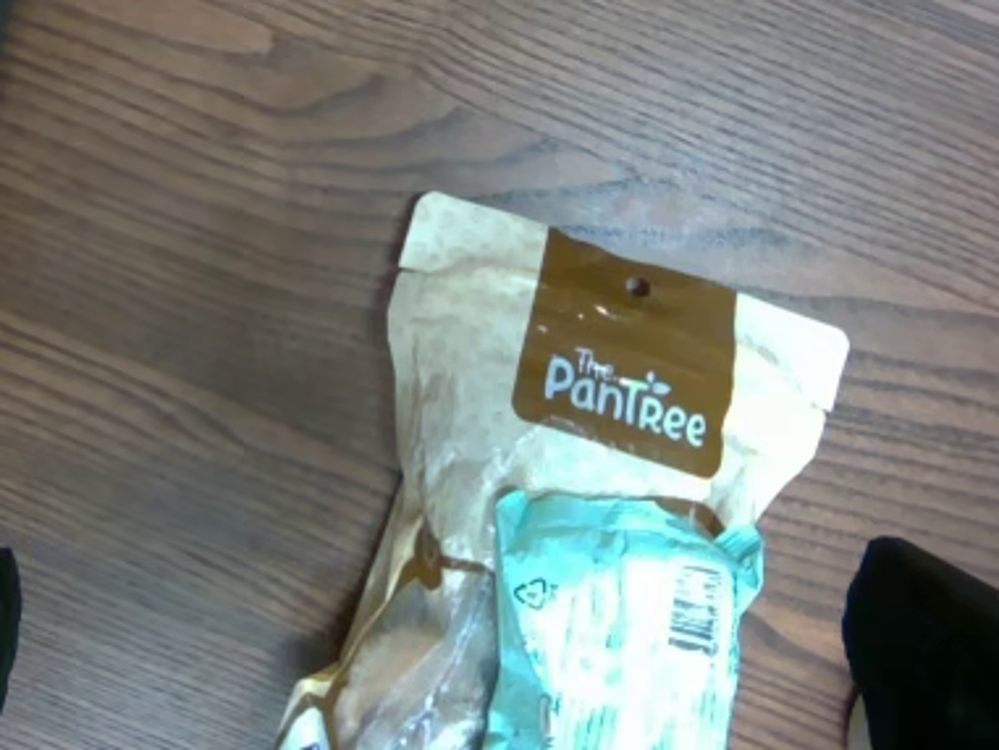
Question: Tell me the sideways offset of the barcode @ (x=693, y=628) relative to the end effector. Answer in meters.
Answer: 0.078 meters to the right

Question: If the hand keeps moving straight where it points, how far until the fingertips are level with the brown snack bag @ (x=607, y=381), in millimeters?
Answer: 148 millimeters

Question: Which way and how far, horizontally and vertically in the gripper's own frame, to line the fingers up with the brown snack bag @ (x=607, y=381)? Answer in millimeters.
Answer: 59 millimeters to the right, then 69 millimeters down

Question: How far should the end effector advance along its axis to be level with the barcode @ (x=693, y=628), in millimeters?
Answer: 99 millimeters

